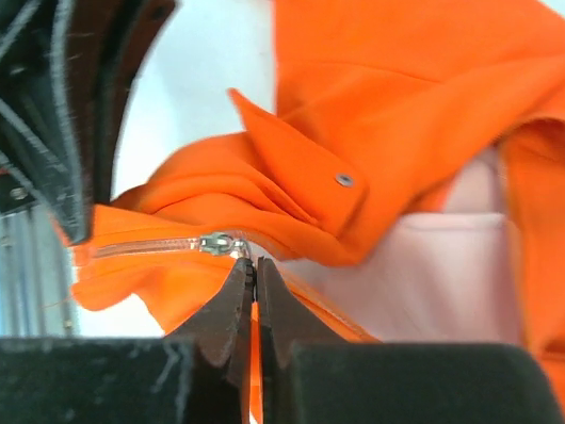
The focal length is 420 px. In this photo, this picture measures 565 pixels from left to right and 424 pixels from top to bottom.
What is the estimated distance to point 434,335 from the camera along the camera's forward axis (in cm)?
27.6

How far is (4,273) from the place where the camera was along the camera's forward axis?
43.8 cm

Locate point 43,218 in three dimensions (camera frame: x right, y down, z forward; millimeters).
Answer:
(-269, 8, 450)

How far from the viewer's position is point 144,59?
188 mm

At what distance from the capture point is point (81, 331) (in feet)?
1.314

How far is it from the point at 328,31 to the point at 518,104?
201mm

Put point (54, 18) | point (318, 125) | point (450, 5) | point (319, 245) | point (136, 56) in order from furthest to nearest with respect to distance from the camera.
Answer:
point (450, 5) → point (318, 125) → point (319, 245) → point (136, 56) → point (54, 18)

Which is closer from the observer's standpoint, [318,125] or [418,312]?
[418,312]

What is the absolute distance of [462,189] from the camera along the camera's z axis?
1.132 ft

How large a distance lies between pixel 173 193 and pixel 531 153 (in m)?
0.270

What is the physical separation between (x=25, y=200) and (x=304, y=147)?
35.5cm

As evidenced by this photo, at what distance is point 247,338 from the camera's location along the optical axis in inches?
3.08

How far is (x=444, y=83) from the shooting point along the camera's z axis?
1.136ft

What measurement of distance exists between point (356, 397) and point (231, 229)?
0.524ft

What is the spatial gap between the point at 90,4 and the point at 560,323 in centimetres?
28.9

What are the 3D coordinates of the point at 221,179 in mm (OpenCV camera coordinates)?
(-33, -17, 219)

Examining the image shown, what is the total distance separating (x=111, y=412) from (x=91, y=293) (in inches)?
7.11

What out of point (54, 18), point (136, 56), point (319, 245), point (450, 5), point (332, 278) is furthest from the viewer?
point (450, 5)

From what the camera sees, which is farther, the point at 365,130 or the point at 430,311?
the point at 365,130

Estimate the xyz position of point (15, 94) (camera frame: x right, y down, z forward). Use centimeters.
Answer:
(-11.9, -5.3, 17.8)

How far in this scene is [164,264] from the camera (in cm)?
17.9

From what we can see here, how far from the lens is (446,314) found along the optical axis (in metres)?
0.282

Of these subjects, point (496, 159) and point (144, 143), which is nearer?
point (496, 159)
